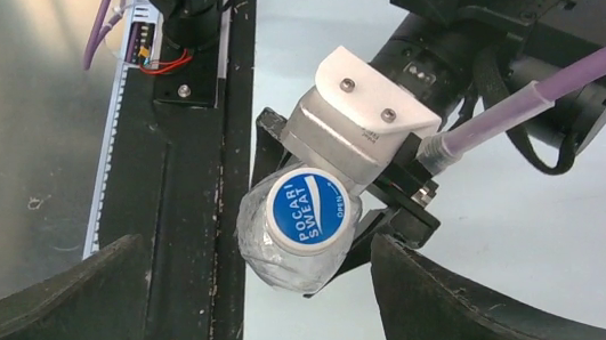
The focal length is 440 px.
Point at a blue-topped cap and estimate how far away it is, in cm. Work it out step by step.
Position in the image: (308, 204)
Edge pixels: (275, 241), (337, 180)
Apparent size = √((337 - 275)² + (241 - 180)²) = 87 px
Actual size ≈ 3.0 cm
Distance from the camera = focal length · actual size / apparent size = 440 · 3.0 / 87 = 15.2 cm
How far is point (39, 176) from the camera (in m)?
0.468
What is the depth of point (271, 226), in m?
0.158
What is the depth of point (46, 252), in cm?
43.7
